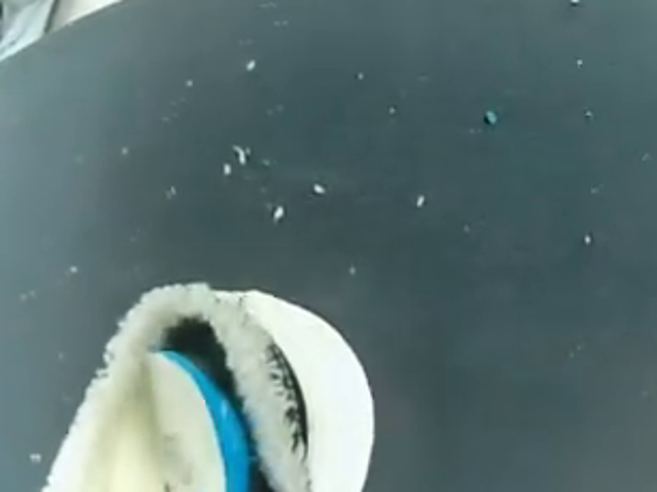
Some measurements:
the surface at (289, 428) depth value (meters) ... 0.097
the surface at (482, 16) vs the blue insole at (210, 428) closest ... blue insole at (210, 428)
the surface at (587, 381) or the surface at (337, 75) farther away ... surface at (337, 75)
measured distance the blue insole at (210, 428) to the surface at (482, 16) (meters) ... 0.155
